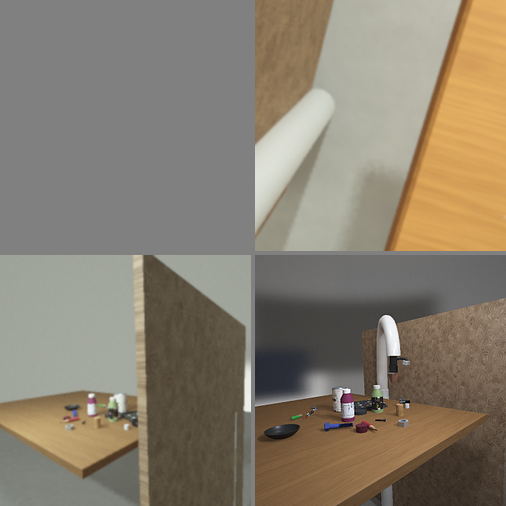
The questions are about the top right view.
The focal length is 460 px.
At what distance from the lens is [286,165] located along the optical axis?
2.502ft

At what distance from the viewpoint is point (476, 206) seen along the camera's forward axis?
0.211m

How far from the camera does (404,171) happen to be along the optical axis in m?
1.212

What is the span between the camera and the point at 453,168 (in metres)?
0.207
